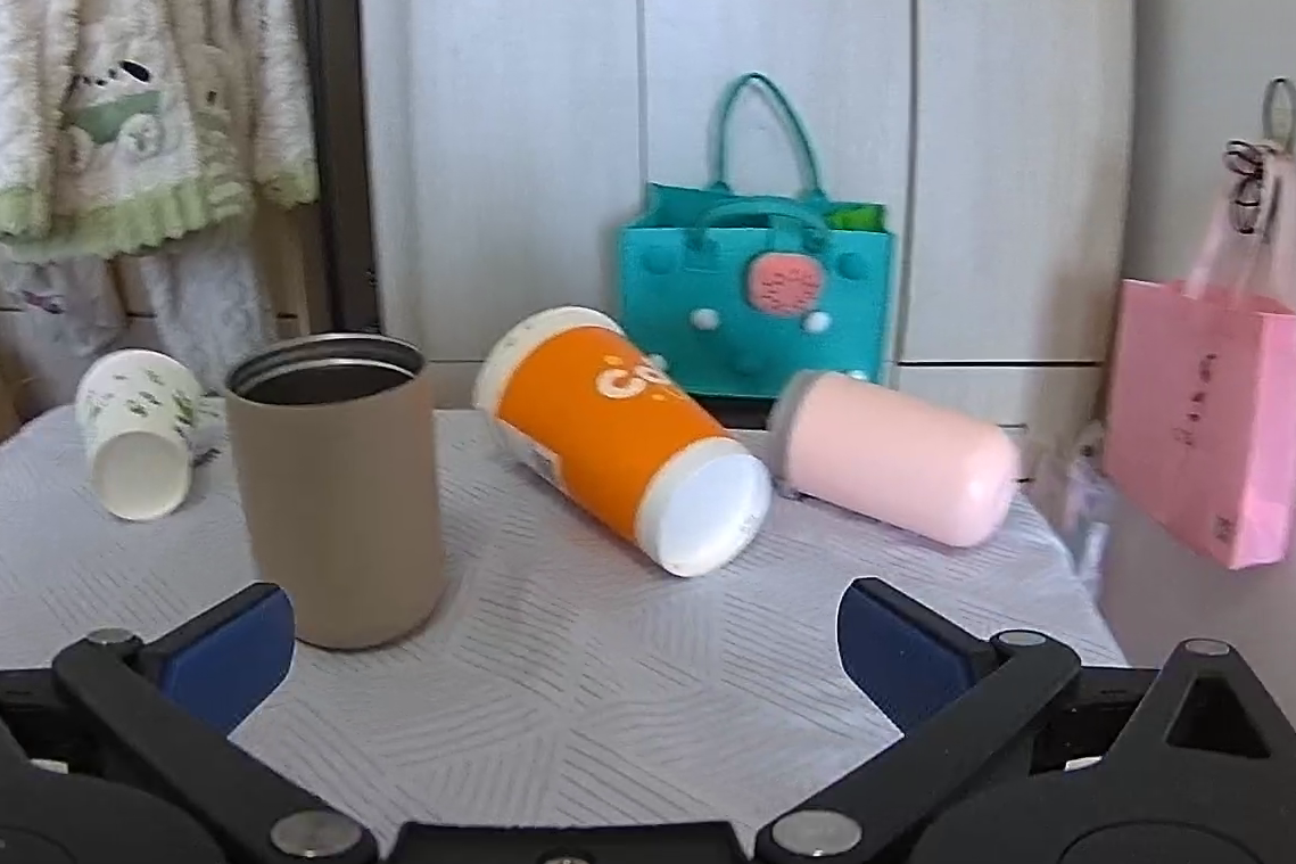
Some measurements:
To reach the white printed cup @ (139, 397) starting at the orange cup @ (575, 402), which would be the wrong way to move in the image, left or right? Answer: Right.
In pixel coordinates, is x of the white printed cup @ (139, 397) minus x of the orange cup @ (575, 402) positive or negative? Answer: Negative.
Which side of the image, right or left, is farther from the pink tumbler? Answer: Left.
